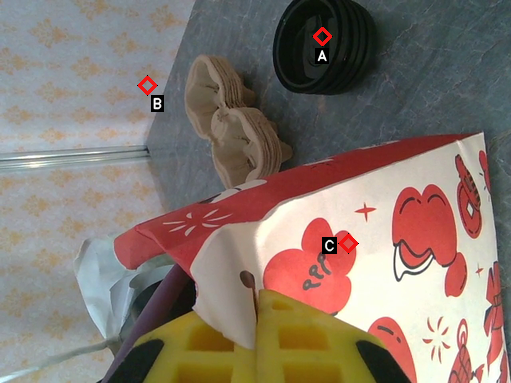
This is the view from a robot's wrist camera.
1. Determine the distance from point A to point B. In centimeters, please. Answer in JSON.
{"value_cm": 55.2}
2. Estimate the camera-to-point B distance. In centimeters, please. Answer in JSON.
{"value_cm": 72.8}
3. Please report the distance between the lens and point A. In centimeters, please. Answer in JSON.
{"value_cm": 29.1}
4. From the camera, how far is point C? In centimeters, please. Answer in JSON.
{"value_cm": 12.4}
